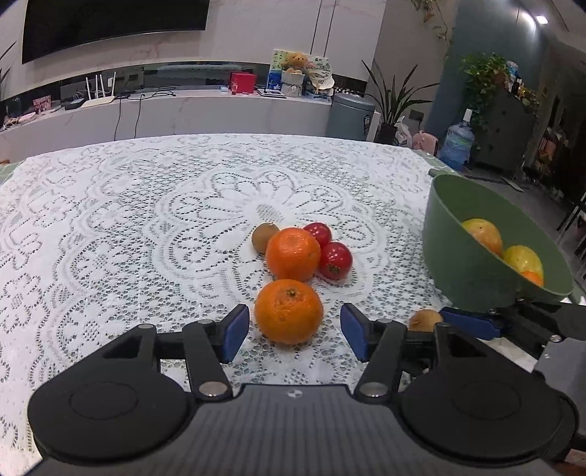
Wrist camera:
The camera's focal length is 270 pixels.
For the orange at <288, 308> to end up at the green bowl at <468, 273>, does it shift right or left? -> Right.
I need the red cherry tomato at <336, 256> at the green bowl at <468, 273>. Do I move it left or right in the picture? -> Right.
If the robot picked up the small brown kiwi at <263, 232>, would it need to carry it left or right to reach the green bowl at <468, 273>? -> Right.
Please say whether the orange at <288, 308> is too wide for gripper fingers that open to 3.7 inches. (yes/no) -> No.
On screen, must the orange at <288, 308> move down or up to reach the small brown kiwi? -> Up.
